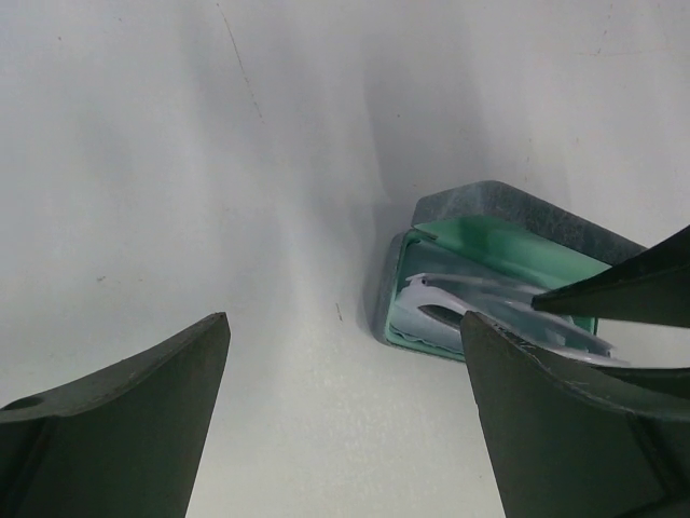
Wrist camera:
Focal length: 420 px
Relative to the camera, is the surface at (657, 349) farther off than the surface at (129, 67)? yes
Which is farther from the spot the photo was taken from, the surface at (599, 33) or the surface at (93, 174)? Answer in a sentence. Out of the surface at (599, 33) and the surface at (93, 174), the one further from the camera is the surface at (599, 33).
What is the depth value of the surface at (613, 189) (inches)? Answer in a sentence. From the viewpoint of this photo, the surface at (613, 189) is 12.9 inches away.
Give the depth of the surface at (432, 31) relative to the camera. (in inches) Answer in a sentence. In camera coordinates, the surface at (432, 31) has a depth of 10.7 inches.
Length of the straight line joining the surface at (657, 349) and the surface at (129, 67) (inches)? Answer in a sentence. The surface at (657, 349) and the surface at (129, 67) sit about 15.9 inches from each other.
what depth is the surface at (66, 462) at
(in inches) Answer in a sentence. The estimated depth of the surface at (66, 462) from the camera is 2.5 inches.
